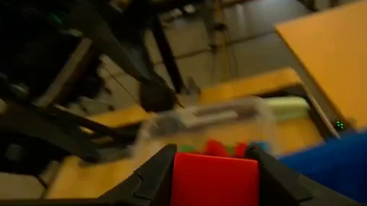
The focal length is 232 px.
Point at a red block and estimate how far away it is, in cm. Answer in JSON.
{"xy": [214, 187], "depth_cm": 8.0}
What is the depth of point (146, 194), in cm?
6.1
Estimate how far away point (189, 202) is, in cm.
7.9
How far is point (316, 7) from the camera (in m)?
2.44
